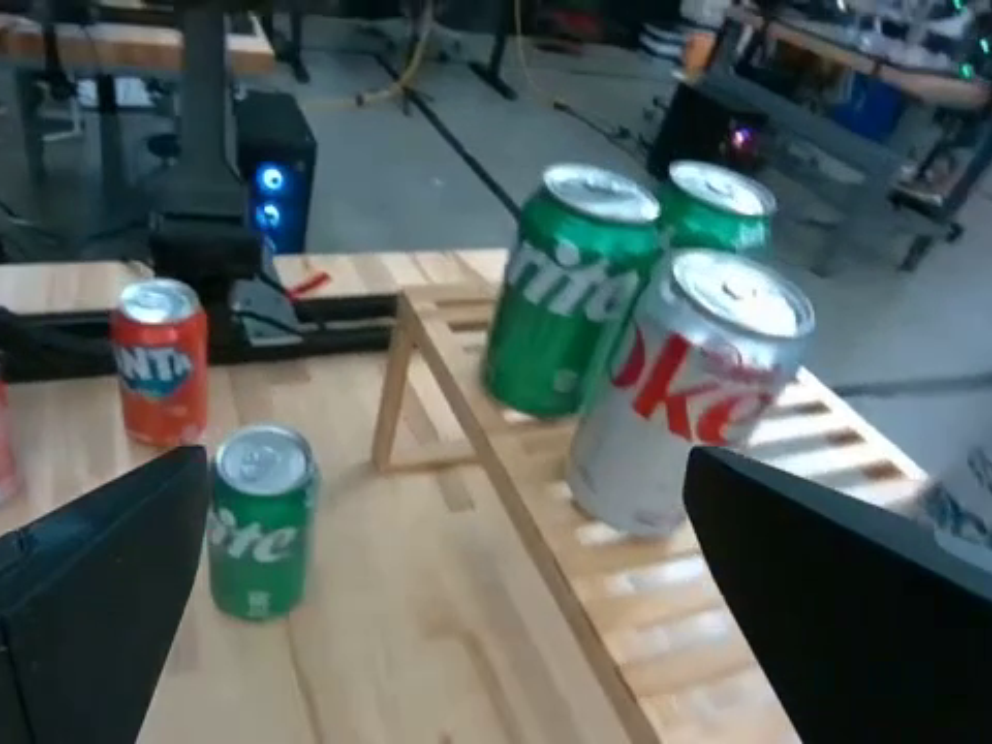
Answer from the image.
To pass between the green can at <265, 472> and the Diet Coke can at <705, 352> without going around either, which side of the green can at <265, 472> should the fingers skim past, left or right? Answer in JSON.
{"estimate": "right"}
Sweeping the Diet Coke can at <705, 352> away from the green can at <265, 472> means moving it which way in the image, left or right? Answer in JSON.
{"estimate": "right"}
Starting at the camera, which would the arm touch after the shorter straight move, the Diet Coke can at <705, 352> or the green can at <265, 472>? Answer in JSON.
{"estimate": "the Diet Coke can"}
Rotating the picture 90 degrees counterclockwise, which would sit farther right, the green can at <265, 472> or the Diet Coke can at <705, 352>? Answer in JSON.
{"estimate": "the green can"}
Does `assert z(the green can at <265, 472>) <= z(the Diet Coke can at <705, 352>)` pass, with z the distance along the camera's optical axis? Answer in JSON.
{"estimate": "no"}
